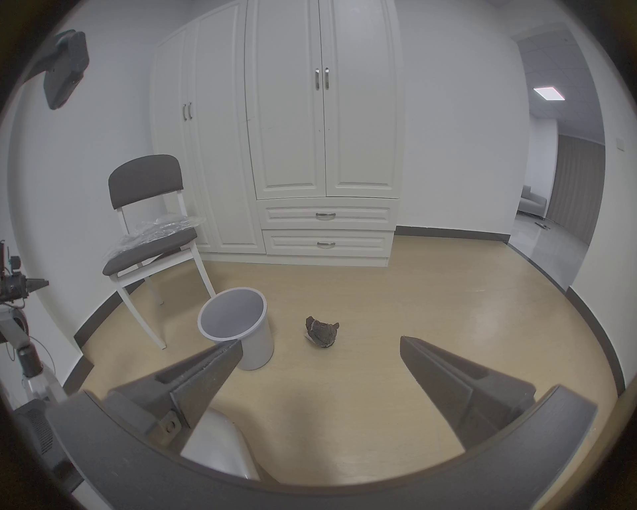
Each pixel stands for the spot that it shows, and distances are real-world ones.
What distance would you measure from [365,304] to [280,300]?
42.8 centimetres

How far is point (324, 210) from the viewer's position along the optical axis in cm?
92.4

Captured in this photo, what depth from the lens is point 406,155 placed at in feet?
3.834

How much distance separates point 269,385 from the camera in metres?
0.490

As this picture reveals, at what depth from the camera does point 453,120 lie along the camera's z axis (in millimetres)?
946

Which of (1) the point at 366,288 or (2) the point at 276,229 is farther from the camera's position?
(2) the point at 276,229

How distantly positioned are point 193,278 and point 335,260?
0.995 metres

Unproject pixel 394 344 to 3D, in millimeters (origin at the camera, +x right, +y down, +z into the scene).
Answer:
(303, 356, 611)

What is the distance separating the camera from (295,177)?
85.5 centimetres

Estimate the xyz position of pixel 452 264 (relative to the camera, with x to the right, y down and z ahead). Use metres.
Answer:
(0.970, 0.069, 1.066)

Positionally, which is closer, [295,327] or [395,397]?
[395,397]

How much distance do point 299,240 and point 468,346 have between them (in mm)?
1032

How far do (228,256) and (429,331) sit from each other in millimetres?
1302

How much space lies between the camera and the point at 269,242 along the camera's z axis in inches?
42.30

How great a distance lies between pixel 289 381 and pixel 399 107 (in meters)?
1.240

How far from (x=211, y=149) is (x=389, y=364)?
1.357m

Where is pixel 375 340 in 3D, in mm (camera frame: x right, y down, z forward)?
(229, 345, 639)

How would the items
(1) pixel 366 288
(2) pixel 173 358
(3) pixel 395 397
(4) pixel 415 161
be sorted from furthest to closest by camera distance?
(4) pixel 415 161 > (1) pixel 366 288 > (2) pixel 173 358 > (3) pixel 395 397

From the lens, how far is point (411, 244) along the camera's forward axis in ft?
4.446

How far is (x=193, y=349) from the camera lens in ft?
1.907

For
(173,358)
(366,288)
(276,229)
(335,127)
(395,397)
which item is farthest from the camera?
(276,229)

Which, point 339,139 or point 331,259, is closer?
point 339,139

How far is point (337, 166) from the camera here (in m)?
0.806
